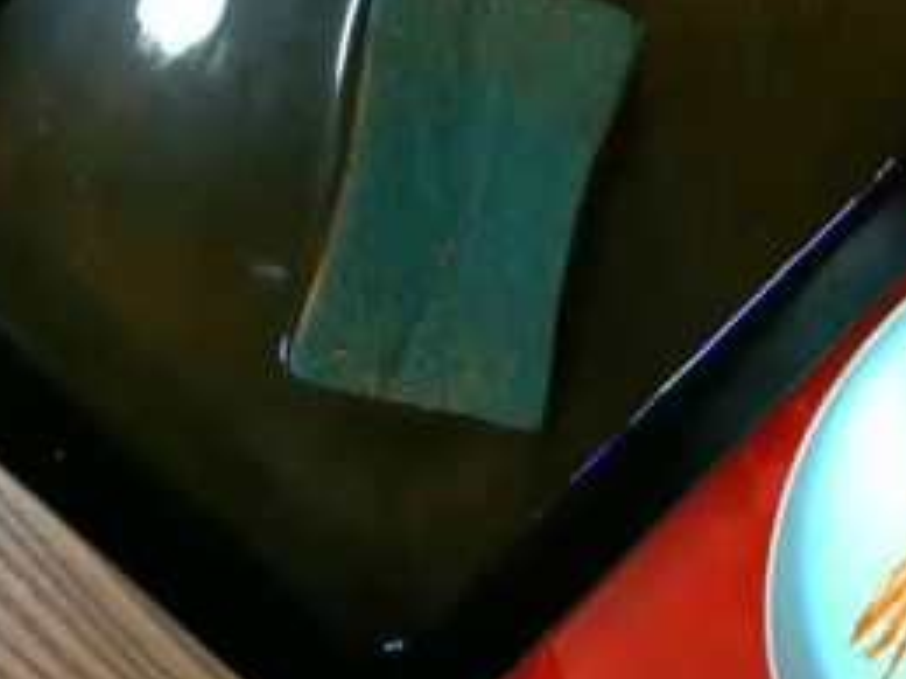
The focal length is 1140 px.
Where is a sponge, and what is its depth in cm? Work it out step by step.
Pixel: (494, 57)
Endpoints: (346, 162), (574, 218)
Apparent size = sqrt((574 - 346)**2 + (218 - 162)**2) = 235 px
Real size ~ 4.7 cm
Depth = focal length * real size / apparent size = 1140 * 4.7 / 235 = 22.8 cm
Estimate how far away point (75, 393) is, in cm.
25.5
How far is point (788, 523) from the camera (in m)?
0.270
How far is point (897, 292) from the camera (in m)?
0.246
